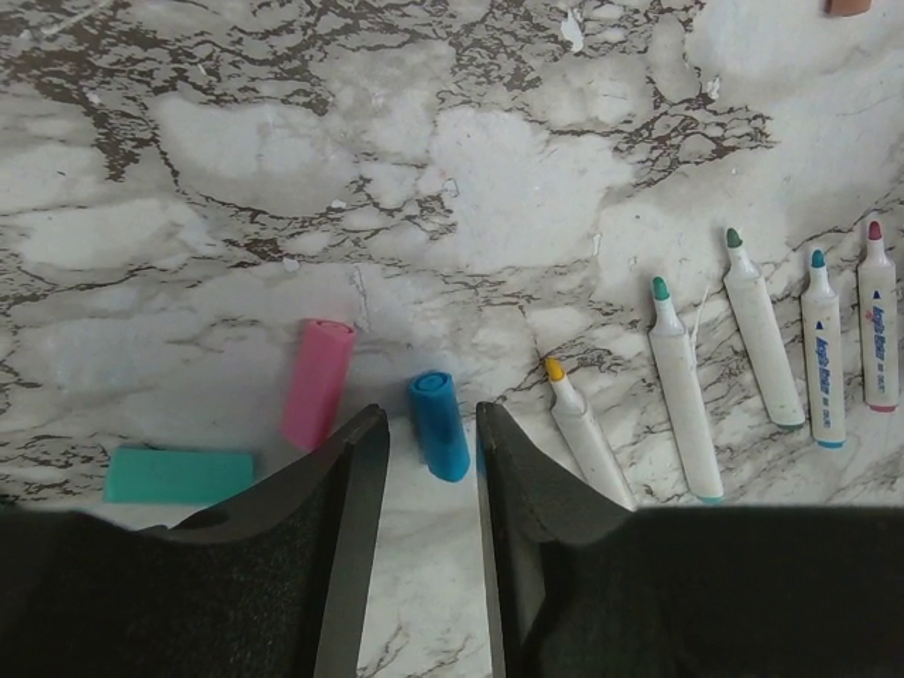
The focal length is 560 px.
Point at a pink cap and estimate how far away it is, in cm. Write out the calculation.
Location: (325, 356)
Endpoints: (301, 446), (332, 321)
Span in pixels = √((332 − 301)² + (446 − 321)²) = 129 px
Actual span ≈ 3.3 cm
Depth = focal length × actual span ÷ span in pixels = 560 × 3.3 ÷ 129 = 14.3 cm
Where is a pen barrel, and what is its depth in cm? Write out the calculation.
Location: (673, 352)
Endpoints: (671, 419), (705, 411)
Span in pixels = √((705 − 671)² + (419 − 411)²) = 35 px
Actual span ≈ 1.2 cm
Depth = focal length × actual span ÷ span in pixels = 560 × 1.2 ÷ 35 = 19.2 cm
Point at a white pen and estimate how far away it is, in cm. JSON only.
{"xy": [821, 310], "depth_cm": 22.0}
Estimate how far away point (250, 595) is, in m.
0.054
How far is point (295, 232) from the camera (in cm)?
12.5
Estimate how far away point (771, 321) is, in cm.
20.2
